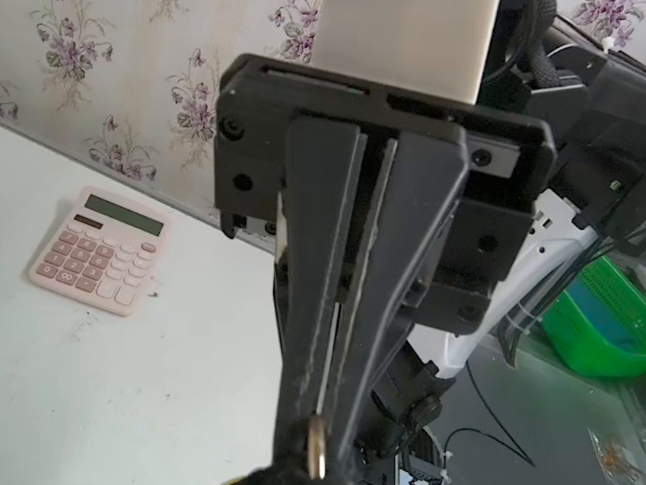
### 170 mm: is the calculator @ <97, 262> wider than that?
no

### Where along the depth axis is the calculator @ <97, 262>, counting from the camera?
Depth: 23.6 in.

